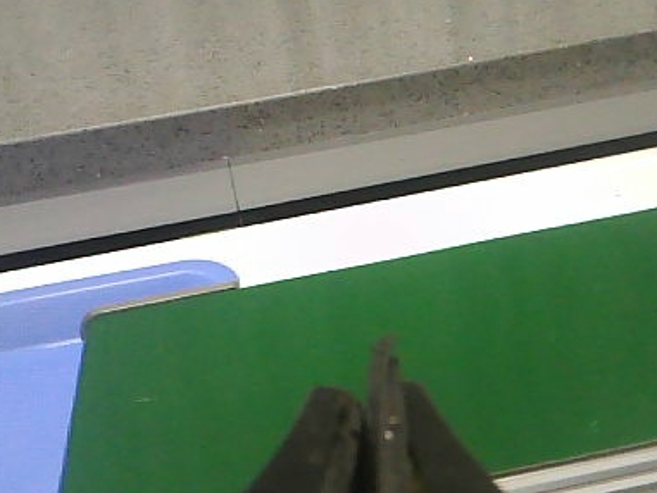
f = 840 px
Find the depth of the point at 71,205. 23.4in
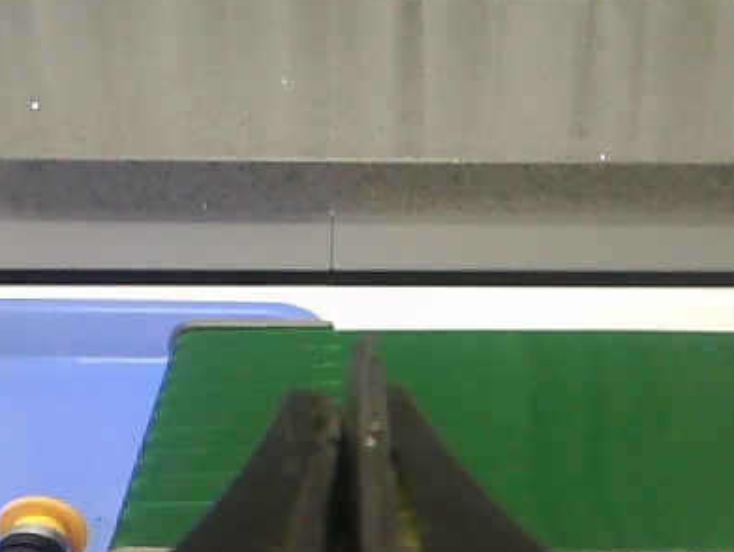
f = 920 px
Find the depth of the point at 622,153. 24.7in
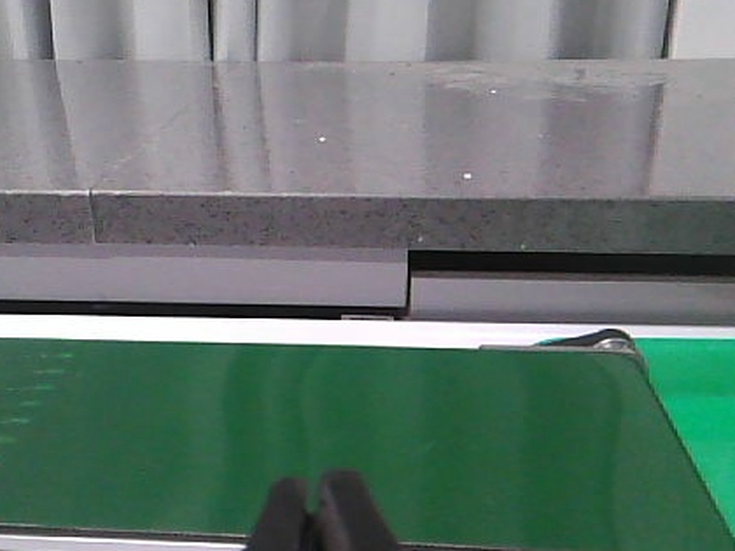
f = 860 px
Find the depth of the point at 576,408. 15.2in
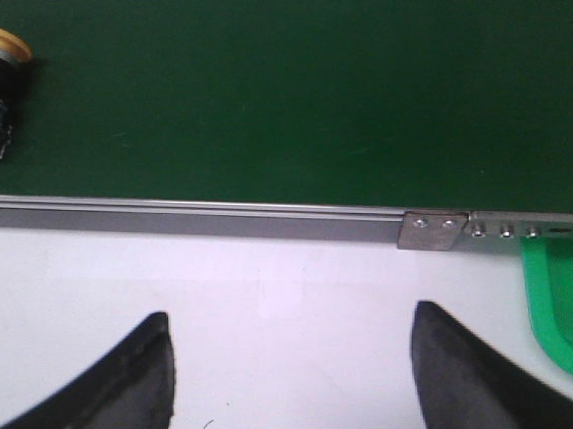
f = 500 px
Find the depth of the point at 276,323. 13.2in
